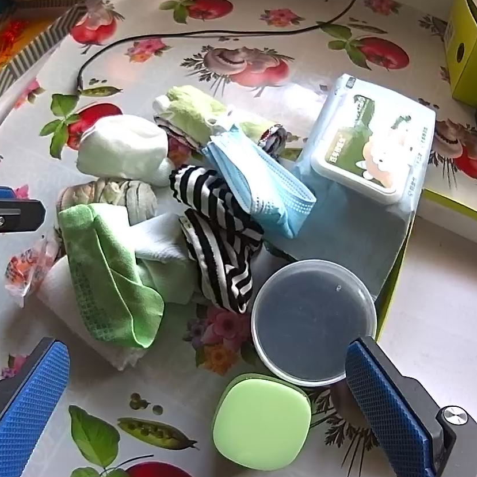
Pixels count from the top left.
How long is the blue face mask at pixel x=256, y=178 from one end to the other? Roughly is fine. Tell me briefly. -> At its longest, the blue face mask at pixel x=256, y=178 measures roughly 8 cm.
what is distance of the green case at pixel x=260, y=422 to the camera
Roughly is fine. Tell me briefly. -> The green case at pixel x=260, y=422 has a depth from the camera of 16 cm.
Estimate the camera's range to the black-and-white striped cloth at pixel x=221, y=229. Roughly is fine. Tell me briefly. -> The depth of the black-and-white striped cloth at pixel x=221, y=229 is 23 cm.
